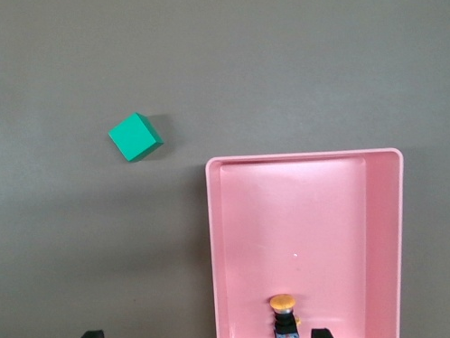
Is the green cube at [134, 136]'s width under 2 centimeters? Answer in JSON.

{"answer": false}

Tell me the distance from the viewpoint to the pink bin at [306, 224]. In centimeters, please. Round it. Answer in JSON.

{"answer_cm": 54}

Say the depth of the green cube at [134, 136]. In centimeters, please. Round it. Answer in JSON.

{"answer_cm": 48}

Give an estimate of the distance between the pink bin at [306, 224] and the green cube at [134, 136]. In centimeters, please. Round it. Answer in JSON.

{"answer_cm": 28}

